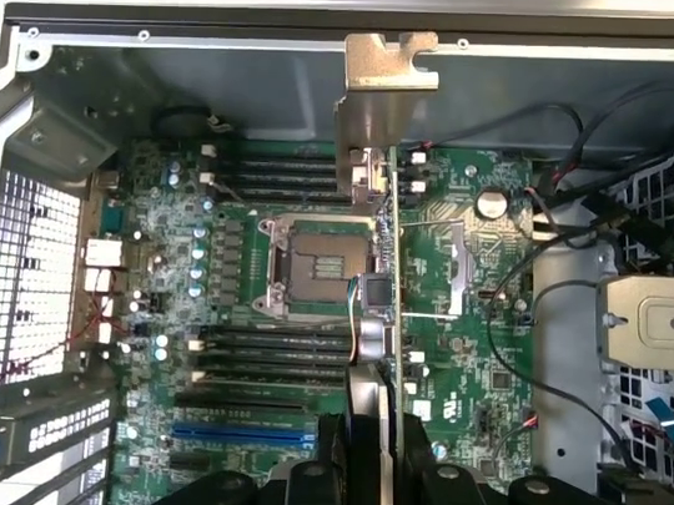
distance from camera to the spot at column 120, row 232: 0.35 m
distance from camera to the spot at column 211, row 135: 0.35 m
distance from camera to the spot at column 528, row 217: 0.35 m
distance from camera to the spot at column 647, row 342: 0.26 m
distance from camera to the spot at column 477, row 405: 0.34 m
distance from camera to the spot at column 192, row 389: 0.34 m
